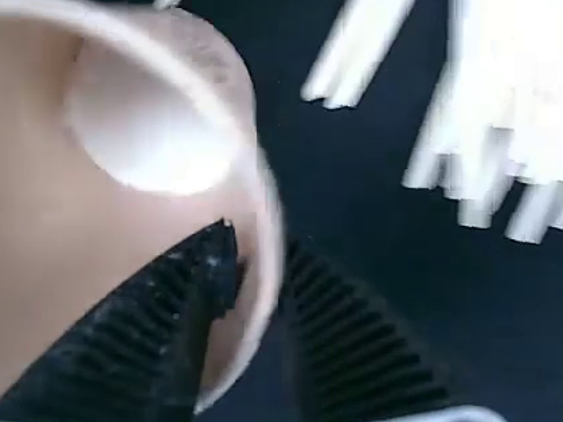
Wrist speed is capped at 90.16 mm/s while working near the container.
Between the spot at (255, 24) and the spot at (524, 356), what's closest to the camera? -> spot at (255, 24)
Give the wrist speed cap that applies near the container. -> 90.16 mm/s
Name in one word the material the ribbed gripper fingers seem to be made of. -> Plastic
How far away from the viewer does the spot at (208, 10) sit in inches? No need to be exact. -> 7
Give me the range from the camera to the chopsticks seen at (560, 49). Use inches. No need to be exact. -> 7
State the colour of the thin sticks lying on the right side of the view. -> The thin sticks are white.
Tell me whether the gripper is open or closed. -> The gripper is partly open, with its fingertips apart.
